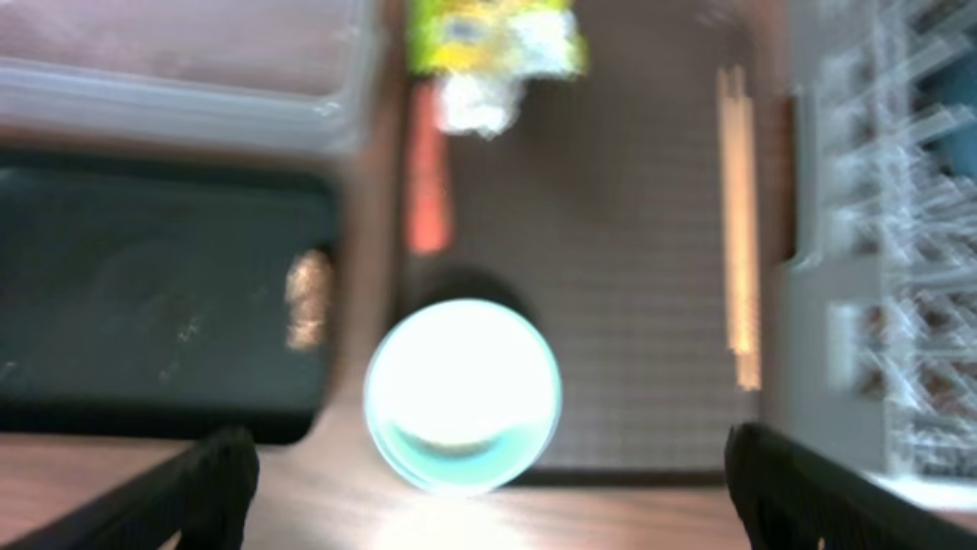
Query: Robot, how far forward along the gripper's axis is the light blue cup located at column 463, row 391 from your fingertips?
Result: 214 millimeters
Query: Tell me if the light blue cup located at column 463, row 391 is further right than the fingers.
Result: no
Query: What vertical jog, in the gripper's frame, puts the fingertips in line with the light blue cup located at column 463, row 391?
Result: down 161 millimeters
